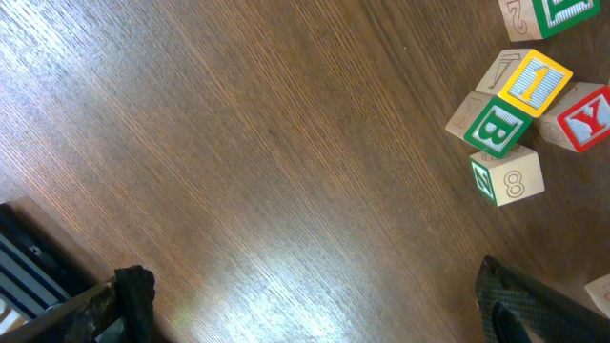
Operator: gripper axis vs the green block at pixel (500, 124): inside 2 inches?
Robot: no
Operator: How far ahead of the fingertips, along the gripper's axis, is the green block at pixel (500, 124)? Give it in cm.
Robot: It's 11.0 centimetres.
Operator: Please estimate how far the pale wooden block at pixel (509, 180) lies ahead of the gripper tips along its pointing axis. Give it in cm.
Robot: The pale wooden block at pixel (509, 180): 10.5 centimetres.
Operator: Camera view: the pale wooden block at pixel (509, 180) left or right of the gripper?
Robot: Pretty sure it's right.
